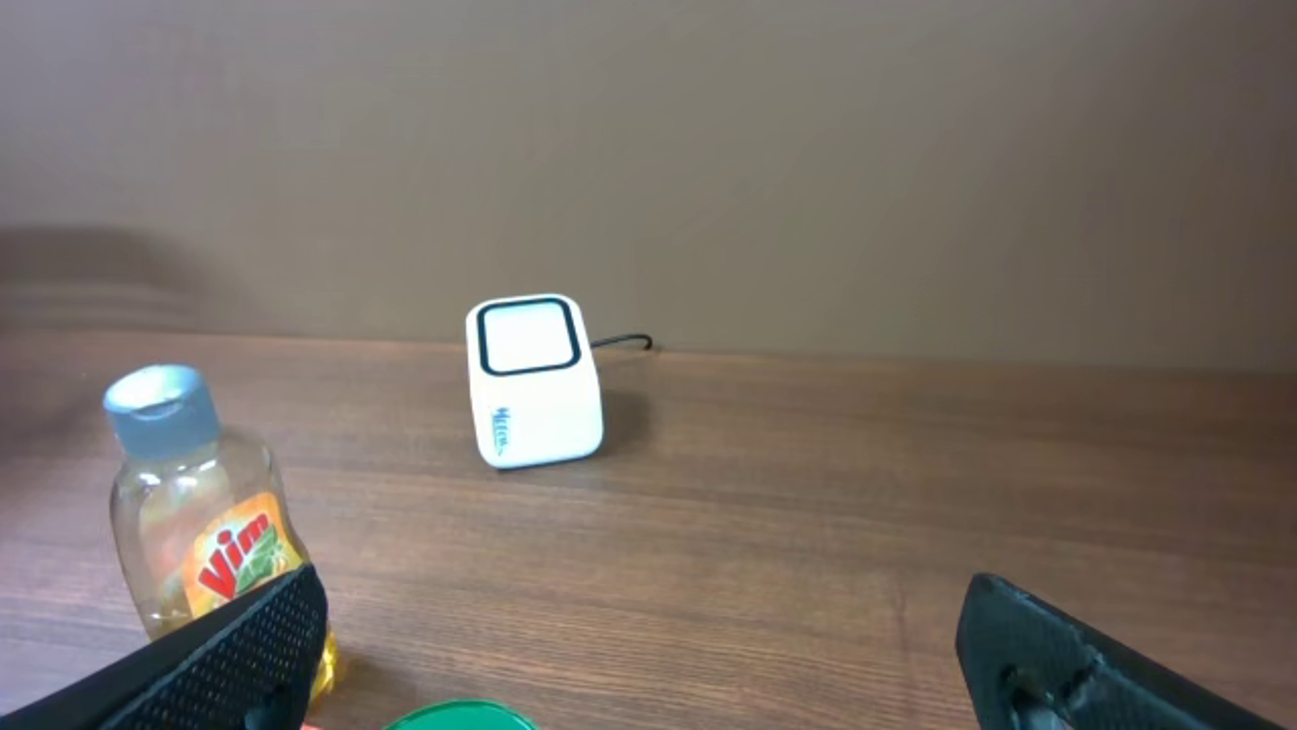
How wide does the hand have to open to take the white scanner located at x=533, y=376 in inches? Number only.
3.5

